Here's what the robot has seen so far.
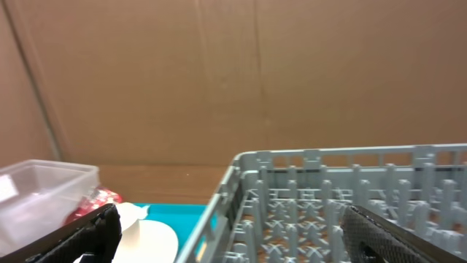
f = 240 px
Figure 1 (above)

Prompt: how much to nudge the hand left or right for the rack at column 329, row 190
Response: 7.1 inches right

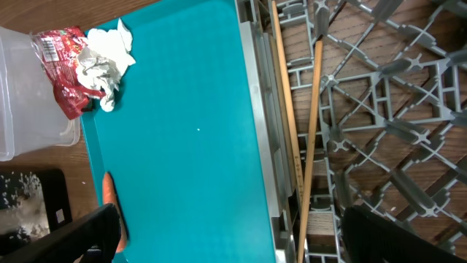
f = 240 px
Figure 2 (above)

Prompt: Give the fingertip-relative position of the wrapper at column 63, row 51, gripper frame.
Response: 10.0 inches left, 1.3 inches up and 11.7 inches forward

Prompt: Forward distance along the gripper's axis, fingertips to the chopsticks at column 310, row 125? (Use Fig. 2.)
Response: ~5.8 inches

